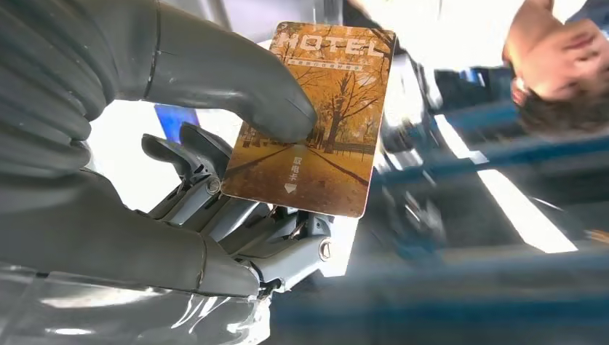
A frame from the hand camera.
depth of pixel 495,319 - 6.3 ft
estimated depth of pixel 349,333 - 7.1 ft
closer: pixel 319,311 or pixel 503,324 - Pixel 503,324
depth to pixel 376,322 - 7.0 ft
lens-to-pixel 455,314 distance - 6.5 ft
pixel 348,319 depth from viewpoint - 7.2 ft
